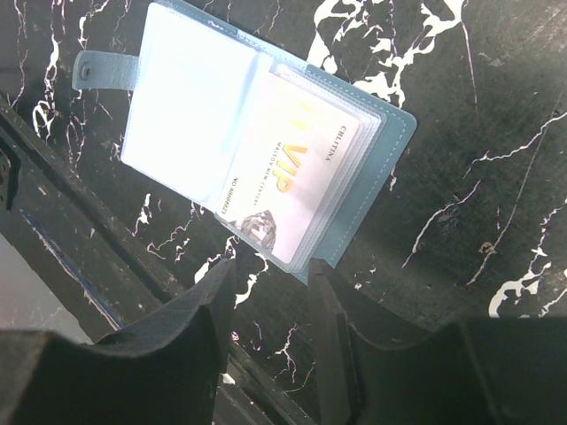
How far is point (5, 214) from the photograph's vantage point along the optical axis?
0.403 metres

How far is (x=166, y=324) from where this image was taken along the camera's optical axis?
0.082 m

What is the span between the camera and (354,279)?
0.205 metres

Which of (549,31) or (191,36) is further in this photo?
(191,36)

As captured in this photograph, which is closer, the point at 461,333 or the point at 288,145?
the point at 461,333

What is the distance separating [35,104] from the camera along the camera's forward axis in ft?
1.039

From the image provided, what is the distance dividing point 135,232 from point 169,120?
0.113 m

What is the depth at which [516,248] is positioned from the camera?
16.1 cm

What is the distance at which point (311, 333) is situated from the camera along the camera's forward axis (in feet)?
0.757

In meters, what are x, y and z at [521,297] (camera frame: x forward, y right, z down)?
(0.165, 0.102, 0.037)

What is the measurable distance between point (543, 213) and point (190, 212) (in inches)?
7.64

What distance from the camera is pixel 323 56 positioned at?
0.181m

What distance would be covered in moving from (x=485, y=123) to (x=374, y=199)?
57mm

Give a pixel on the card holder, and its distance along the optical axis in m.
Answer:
(383, 168), 0.177 m

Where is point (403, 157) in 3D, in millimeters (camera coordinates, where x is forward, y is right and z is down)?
(175, 54, -25)

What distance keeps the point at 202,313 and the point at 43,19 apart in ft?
0.984

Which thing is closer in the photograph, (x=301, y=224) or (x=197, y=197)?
(x=301, y=224)

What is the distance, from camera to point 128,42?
0.243m
